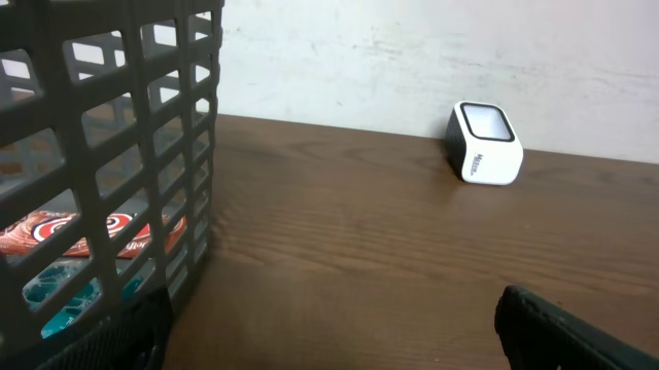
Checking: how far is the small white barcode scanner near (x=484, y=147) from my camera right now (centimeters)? I'd estimate 47.1cm.
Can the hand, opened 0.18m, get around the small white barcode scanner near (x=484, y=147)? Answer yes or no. yes
